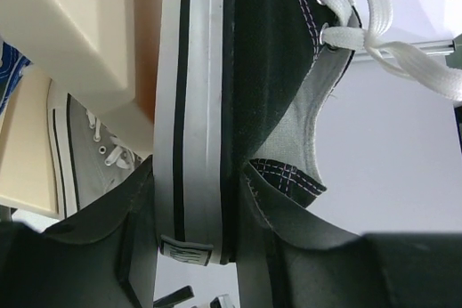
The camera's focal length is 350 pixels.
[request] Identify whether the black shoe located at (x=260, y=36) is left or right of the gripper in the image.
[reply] right
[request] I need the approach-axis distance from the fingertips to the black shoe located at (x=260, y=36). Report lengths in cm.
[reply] 3.0
